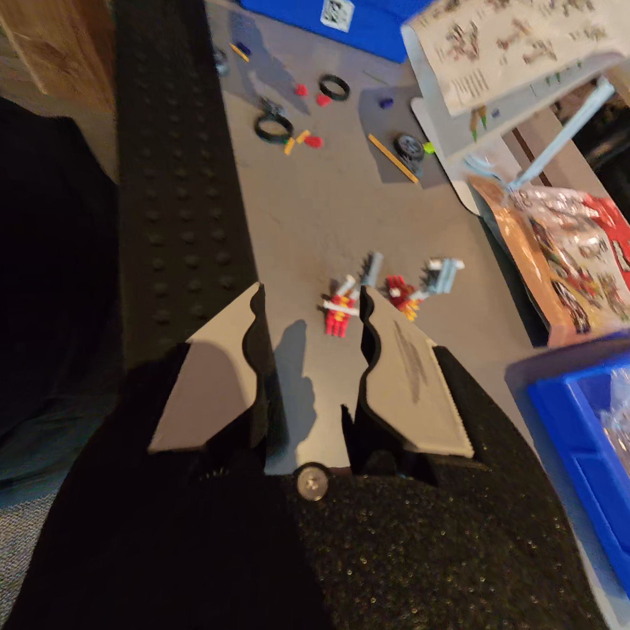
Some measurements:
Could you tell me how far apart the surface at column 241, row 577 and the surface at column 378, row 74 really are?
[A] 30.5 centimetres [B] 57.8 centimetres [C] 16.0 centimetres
[B] 57.8 centimetres

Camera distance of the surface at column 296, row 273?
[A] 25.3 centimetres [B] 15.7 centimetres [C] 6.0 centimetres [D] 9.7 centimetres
[A] 25.3 centimetres

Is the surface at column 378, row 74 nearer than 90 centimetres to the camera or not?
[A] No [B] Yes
[B] Yes

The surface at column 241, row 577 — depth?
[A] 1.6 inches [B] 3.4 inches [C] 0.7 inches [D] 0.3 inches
[A] 1.6 inches

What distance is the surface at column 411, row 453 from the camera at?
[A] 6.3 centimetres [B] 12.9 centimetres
[A] 6.3 centimetres

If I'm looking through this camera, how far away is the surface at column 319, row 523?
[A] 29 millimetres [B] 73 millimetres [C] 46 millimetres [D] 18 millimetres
[C] 46 millimetres

